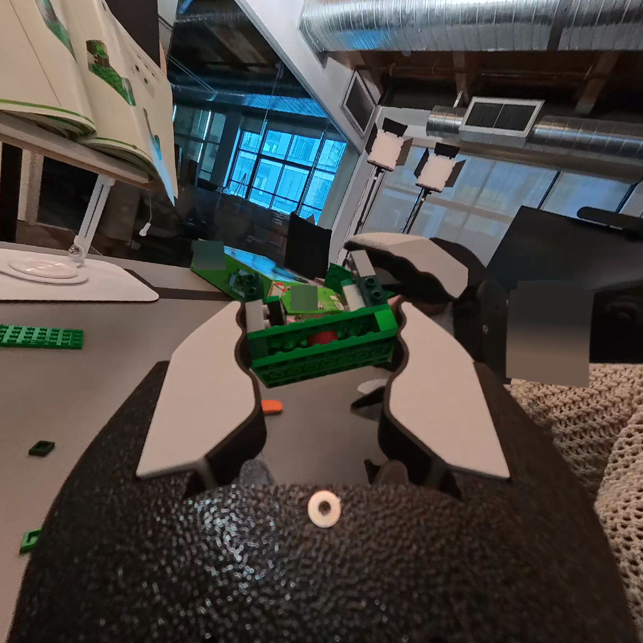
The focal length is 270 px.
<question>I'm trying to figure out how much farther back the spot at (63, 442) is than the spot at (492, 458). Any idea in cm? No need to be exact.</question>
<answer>11</answer>
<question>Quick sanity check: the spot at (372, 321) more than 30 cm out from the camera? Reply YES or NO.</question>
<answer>NO</answer>
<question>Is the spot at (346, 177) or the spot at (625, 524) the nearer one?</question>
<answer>spot at (625, 524)</answer>
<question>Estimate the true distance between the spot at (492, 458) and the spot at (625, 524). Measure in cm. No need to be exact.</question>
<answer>25</answer>
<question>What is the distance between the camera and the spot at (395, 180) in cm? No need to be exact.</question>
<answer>436</answer>
